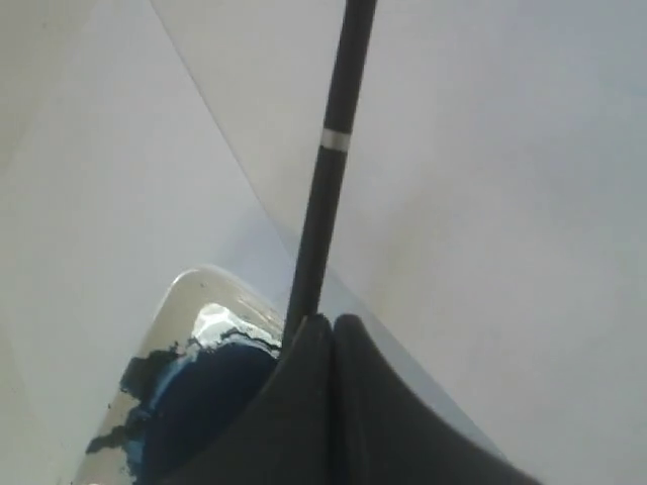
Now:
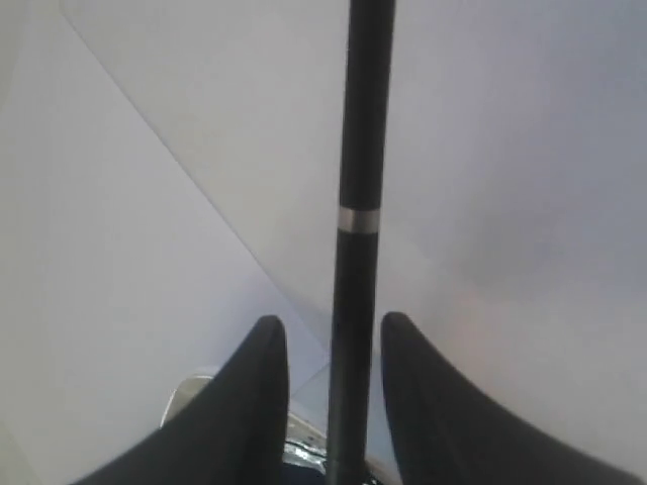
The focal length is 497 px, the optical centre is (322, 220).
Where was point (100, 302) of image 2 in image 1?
[124, 219]
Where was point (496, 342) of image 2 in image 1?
[425, 264]
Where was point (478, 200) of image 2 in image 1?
[430, 157]
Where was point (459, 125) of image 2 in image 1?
[426, 101]
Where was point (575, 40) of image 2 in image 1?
[509, 50]
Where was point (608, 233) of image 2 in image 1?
[510, 187]
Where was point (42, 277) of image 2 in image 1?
[78, 195]
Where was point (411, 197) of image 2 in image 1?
[384, 151]
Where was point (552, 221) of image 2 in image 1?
[476, 176]
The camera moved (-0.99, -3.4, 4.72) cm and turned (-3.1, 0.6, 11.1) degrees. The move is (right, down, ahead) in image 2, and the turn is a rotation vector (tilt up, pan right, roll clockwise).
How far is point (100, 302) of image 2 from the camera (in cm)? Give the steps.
Same point in image 1: (124, 219)
Lens distortion: small
Corrected for the turn = (124, 219) rotated by (3.1, -0.6, -11.1) degrees = (119, 231)
Disparity in y = 231 - 302 = -71 px
Pixels from centre = 231 - 220 = 11 px
Depth = (focal length * move down - pixels from centre * move ahead) / disparity = (497 * (-3.4) - 11 * 4.72) / (-71) = (-1689.8 - 51.92) / (-71) = -1741.72 / (-71) = 24.5 cm
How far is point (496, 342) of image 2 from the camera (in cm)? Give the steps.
Same point in image 1: (425, 264)
Lens distortion: small
Corrected for the turn = (425, 264) rotated by (3.1, -0.6, -11.1) degrees = (423, 217)
Disparity in y = 217 - 342 = -125 px
Pixels from centre = 217 - 220 = -3 px
Depth = (focal length * move down - pixels from centre * move ahead) / disparity = (497 * (-3.4) - (-3) * 4.72) / (-125) = (-1689.8 - (-14.16)) / (-125) = -1675.64 / (-125) = 13.4 cm
